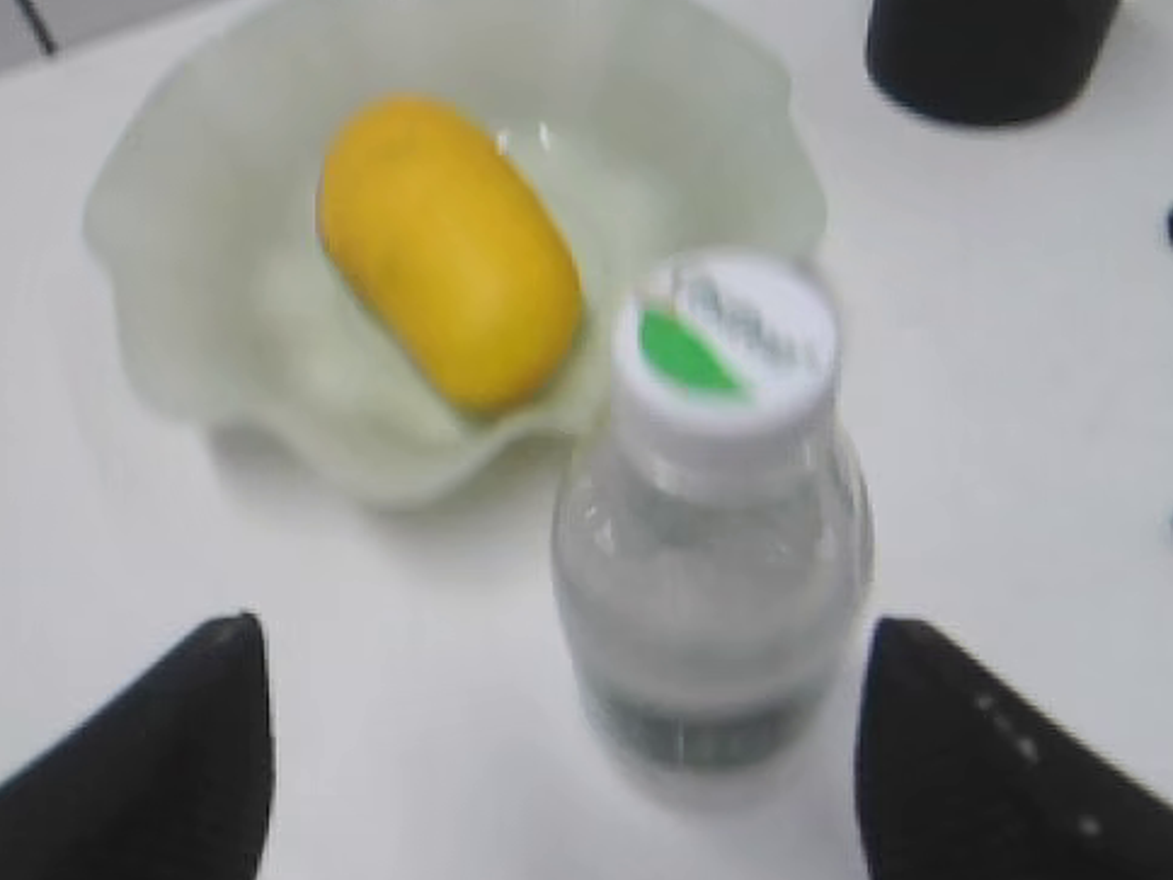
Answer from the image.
> With y measured upward from the image's bottom edge, which of the fruit @ 432,226 or the bottle @ 713,529 comes first when sorting by y ascending?
the bottle
> If the robot clears objects from right to left in the image, which does it pick first, the bottle @ 713,529 or the fruit @ 432,226?
the bottle
> When shrinking the frame from the right edge only, which survives the crop longest, the fruit @ 432,226 or the bottle @ 713,529?
the fruit
> If y coordinates were measured upward from the bottom edge of the photo, which of the fruit @ 432,226 or the bottle @ 713,529 would have the larger y?
the fruit
